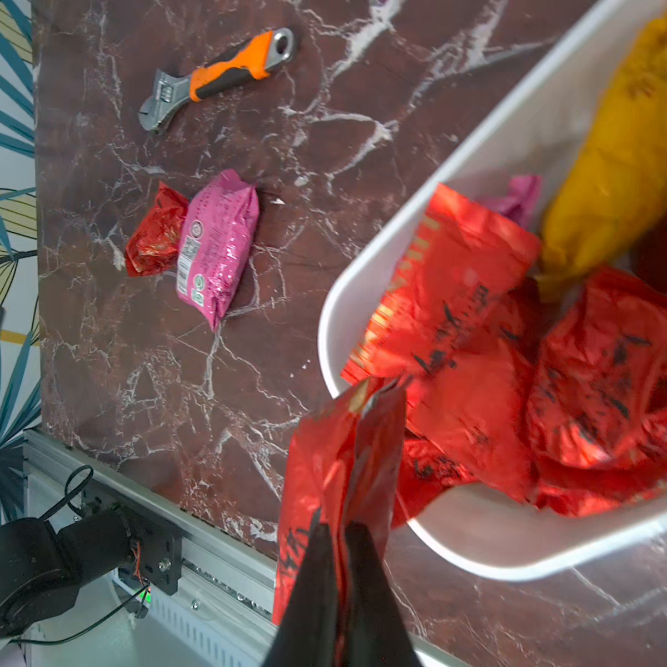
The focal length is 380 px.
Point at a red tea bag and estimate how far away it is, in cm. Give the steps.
Pixel: (152, 248)
Edge pixels: (137, 276), (181, 194)
Size in the image = √((181 − 137)² + (276 − 194)²) = 93 px
True size ≈ 8.4 cm
Distance from the camera = focal length × true size ÷ size in the image = 380 × 8.4 ÷ 93 = 34.3 cm
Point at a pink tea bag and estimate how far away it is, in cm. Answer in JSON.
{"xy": [222, 212], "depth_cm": 31.1}
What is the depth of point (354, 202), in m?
0.278
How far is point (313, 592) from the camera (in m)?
0.069
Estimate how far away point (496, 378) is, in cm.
16.3
